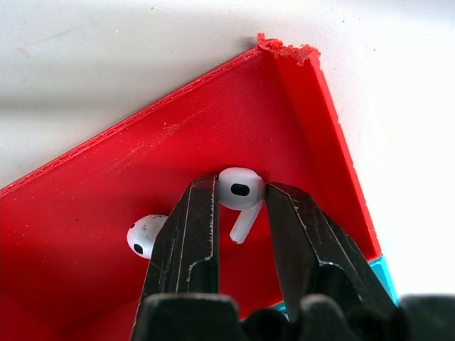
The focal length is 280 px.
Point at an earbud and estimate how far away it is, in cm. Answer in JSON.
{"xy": [240, 186], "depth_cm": 9.7}
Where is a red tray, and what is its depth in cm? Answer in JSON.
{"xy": [259, 113], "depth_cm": 9.6}
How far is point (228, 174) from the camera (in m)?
0.100
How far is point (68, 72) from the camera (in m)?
0.087
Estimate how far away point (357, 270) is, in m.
0.061
